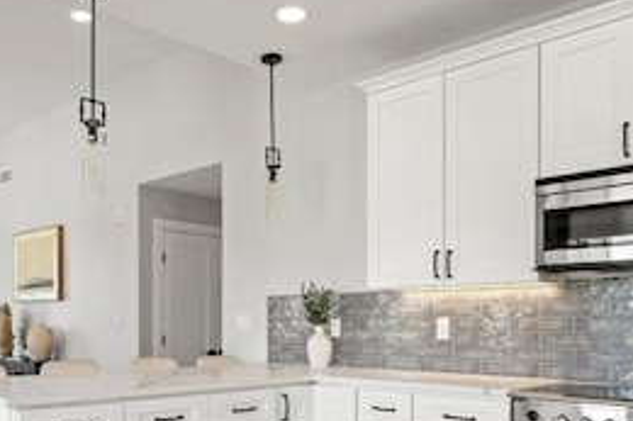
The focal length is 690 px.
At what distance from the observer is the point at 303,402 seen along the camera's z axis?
3518mm

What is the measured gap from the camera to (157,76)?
5813 mm

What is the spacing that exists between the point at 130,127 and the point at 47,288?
6.35 ft

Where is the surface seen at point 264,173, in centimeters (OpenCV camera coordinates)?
(-38, -22, 487)

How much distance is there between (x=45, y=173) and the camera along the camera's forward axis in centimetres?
704

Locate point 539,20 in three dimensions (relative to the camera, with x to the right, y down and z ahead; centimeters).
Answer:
(110, -92, 392)

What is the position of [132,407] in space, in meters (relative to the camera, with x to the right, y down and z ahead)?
(-0.76, 0.81, 2.69)

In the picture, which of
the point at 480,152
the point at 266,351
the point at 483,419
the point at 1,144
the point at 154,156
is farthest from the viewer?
the point at 1,144

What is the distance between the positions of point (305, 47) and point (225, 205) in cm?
135

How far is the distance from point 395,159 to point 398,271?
1.94ft

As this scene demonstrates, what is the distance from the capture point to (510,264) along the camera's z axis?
11.0 ft

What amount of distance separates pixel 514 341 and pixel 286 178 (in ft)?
6.15

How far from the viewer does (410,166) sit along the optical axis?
148 inches

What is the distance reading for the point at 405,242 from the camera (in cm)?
372

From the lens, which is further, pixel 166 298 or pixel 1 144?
pixel 1 144

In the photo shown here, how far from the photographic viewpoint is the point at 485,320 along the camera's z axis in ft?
12.3

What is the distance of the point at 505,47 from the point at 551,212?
814mm

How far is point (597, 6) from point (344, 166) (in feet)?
5.21

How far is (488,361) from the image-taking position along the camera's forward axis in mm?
3698

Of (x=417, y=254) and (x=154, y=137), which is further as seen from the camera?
(x=154, y=137)

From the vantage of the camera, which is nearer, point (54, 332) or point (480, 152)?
point (480, 152)

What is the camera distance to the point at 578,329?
3441mm

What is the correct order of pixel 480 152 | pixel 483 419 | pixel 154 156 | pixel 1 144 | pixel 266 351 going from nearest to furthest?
pixel 483 419
pixel 480 152
pixel 266 351
pixel 154 156
pixel 1 144
